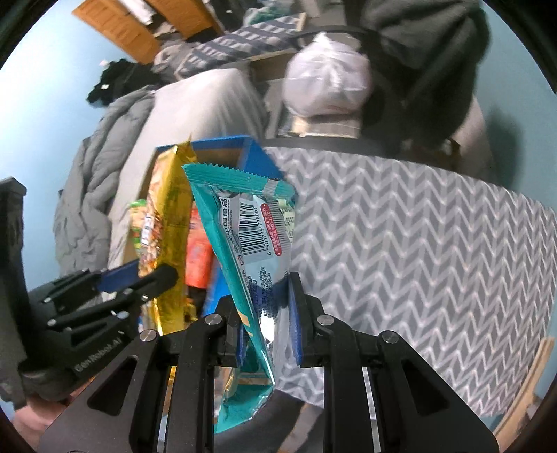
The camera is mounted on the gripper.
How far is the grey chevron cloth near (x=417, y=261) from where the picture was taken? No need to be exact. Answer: 23 centimetres.
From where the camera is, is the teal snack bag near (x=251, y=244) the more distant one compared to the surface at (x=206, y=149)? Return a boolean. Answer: False
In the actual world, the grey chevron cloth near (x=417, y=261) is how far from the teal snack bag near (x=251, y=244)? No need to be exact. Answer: 25 centimetres.
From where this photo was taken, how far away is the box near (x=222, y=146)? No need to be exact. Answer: 28 centimetres.
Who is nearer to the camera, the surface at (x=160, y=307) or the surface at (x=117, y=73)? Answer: The surface at (x=160, y=307).
